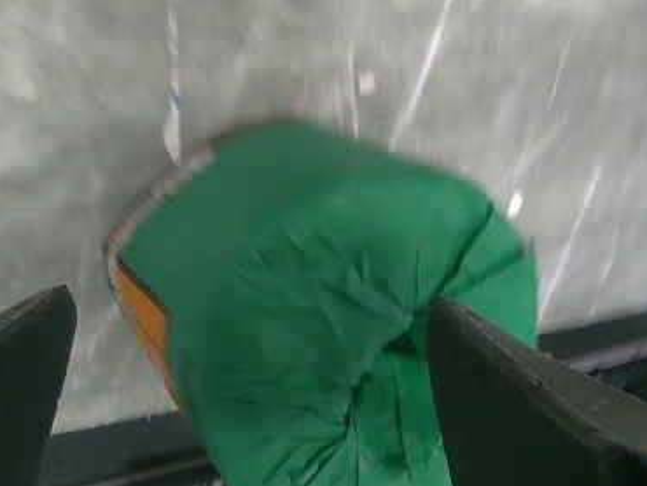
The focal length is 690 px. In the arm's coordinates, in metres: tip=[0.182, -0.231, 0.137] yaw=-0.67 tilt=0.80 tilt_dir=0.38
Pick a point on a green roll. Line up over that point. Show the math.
Green roll: at (278, 273)
Spot straight below the gripper: (190, 266)
Error right in the image: about 0.015 m
Error up in the image: about 0.002 m
Image right, in the arm's axes = (cos(yaw), sin(yaw)) = (cos(-0.67), sin(-0.67)) = (0.784, -0.621)
Image up, in the arm's axes = (-sin(yaw), cos(yaw)) = (0.621, 0.784)
Move = error right * image right + error up * image up = 0.015 * (0.784, -0.621) + 0.002 * (0.621, 0.784) = (0.013, -0.008) m
Goal = tip + move = (0.182, -0.231) + (0.013, -0.008) = (0.195, -0.239) m
Distance to move = sqrt(0.013^2 + (-0.008)^2) = 0.015 m
Lined up before the move (within 0.02 m)? 0.015 < 0.02, so yes
